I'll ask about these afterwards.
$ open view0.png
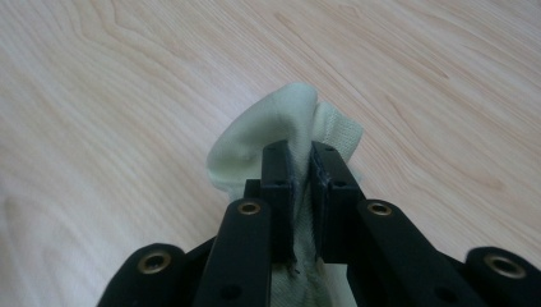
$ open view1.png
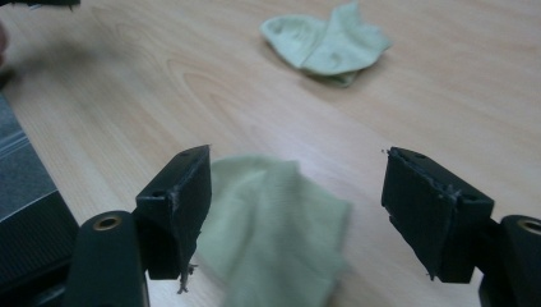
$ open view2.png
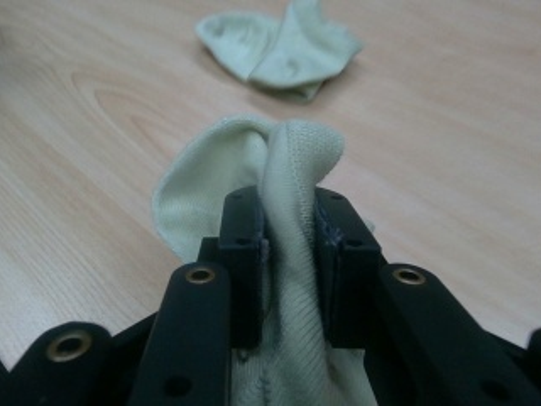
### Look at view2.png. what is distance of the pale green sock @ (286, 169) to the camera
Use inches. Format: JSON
{"answer_in": 3.8}

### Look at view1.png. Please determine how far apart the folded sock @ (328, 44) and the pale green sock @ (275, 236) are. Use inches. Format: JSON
{"answer_in": 6.6}

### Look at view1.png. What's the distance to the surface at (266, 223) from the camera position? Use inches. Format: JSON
{"answer_in": 6.3}

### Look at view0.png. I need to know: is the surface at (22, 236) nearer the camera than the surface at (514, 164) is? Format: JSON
{"answer": true}

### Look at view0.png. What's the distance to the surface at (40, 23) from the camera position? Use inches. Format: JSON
{"answer_in": 8.2}

